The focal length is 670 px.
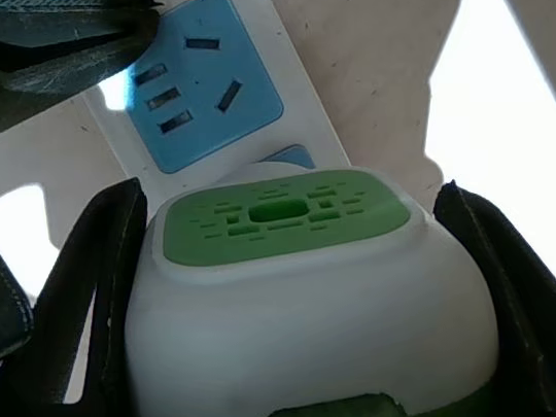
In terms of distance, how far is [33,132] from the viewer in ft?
0.702

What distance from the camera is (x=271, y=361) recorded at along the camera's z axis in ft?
0.249

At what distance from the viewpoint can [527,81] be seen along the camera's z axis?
0.222 meters

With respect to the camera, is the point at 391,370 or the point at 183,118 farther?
the point at 183,118

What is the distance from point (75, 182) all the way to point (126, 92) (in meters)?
0.035

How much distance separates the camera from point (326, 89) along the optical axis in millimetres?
220

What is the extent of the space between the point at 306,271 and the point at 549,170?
0.568ft

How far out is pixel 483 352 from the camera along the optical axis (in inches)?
3.24

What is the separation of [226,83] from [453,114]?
0.076 metres

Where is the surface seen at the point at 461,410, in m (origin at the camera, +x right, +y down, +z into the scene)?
(0.022, 0.025, 0.081)

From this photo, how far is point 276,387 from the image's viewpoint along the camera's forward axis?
76mm

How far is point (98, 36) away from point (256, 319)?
114mm

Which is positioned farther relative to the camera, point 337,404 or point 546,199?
point 546,199

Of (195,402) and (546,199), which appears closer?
(195,402)

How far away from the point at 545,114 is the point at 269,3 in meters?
0.098

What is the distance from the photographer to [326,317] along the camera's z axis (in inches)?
3.05

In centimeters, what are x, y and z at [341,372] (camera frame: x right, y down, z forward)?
(0.7, 1.9, 7.6)

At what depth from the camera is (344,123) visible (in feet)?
0.730

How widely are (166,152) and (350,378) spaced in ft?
0.504

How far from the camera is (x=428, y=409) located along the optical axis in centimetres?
7.9

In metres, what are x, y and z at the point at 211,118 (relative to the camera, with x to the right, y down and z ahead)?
(-0.022, -0.029, 0.216)
